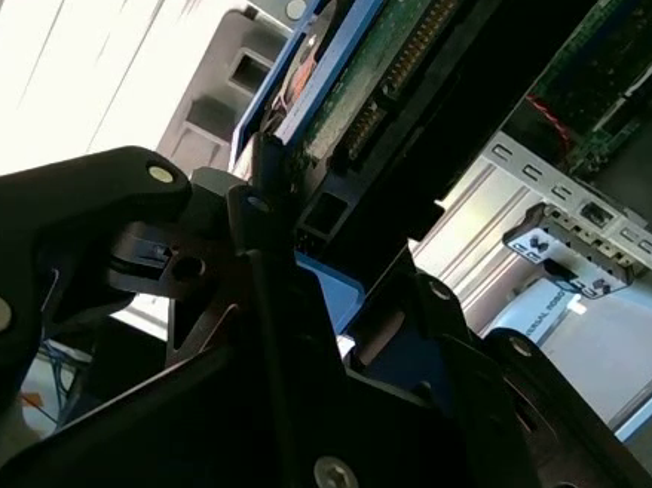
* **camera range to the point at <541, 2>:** 10.7 cm.
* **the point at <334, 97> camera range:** 13.8 cm.
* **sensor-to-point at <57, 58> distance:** 43.7 cm.
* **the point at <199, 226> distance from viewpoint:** 11.2 cm.
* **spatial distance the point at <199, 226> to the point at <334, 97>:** 4.8 cm.
